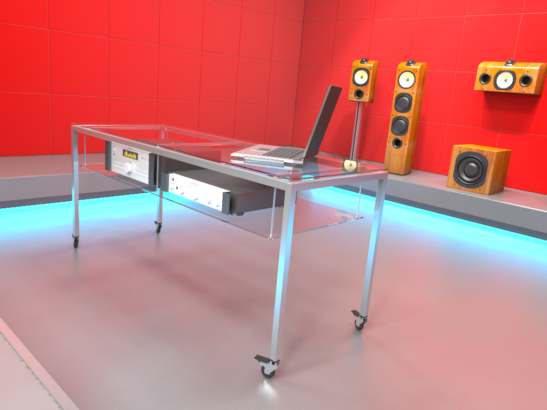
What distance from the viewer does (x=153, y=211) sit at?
346 cm

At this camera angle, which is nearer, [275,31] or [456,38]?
[456,38]

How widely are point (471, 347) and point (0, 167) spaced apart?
3153 mm

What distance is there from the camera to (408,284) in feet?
8.24

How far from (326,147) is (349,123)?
16.8 inches

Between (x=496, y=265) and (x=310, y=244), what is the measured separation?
1.16m

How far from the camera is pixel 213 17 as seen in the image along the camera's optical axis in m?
4.81

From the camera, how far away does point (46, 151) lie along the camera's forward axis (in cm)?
394

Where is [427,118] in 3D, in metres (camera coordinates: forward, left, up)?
(4.78, -1.55, 0.87)

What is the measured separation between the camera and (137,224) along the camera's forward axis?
10.3 ft

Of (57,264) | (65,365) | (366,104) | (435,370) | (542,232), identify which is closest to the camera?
(65,365)

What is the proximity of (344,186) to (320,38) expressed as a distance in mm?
1923

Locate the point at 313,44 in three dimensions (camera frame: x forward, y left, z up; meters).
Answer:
(5.66, -0.48, 1.92)

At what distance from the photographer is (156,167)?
205 centimetres

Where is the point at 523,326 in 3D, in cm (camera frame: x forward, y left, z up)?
(214, -113, -55)

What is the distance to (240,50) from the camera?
5.15 m

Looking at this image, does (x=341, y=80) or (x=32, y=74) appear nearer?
(x=32, y=74)

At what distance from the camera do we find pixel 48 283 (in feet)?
7.10

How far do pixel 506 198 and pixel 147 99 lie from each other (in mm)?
3282

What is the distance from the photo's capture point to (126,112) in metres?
4.37

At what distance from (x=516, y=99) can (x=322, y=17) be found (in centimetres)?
243

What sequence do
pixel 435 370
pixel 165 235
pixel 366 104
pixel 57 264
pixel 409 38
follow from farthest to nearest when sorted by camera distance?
pixel 366 104 > pixel 409 38 > pixel 165 235 > pixel 57 264 > pixel 435 370

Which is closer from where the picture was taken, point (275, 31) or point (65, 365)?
point (65, 365)
